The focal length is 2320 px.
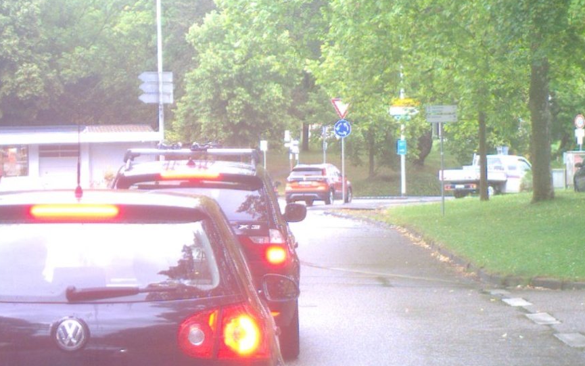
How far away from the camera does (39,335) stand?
8813 mm

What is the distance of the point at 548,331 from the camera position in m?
22.5

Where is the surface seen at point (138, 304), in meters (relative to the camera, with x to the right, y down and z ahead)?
(-0.59, 0.46, 8.89)

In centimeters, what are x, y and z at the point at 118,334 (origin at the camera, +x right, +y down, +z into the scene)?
(-66, 57, 877)

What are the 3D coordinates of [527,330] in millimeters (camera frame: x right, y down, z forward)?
(2318, 1444, 22832)

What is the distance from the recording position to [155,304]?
8.95 m

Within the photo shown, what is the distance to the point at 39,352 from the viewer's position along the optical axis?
8713mm

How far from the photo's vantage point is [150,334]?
8.86 metres

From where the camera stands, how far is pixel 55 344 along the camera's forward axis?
8766 millimetres

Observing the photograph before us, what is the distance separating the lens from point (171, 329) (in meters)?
8.77

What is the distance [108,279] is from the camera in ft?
29.5

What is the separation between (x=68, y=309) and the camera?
8768 mm
